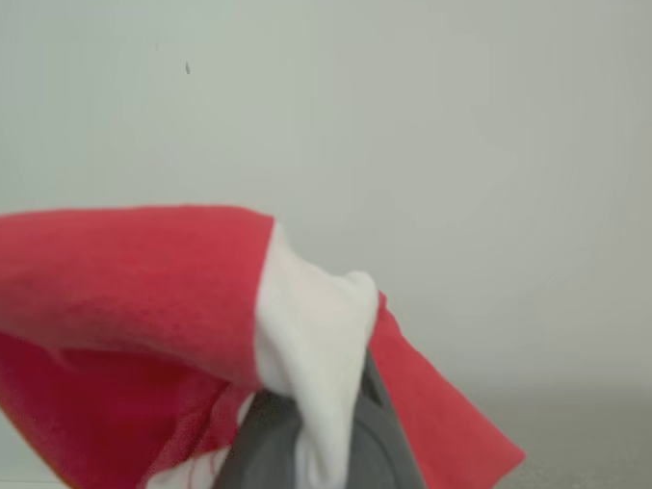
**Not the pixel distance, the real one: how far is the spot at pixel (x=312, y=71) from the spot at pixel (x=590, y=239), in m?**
Just about 0.335 meters.

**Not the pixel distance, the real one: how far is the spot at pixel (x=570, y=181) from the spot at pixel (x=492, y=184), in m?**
Just about 0.082 meters.

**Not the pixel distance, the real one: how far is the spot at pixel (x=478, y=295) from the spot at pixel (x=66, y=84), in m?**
Just about 0.445 meters.

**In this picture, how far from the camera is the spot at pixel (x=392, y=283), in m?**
Roughly 0.501 meters.

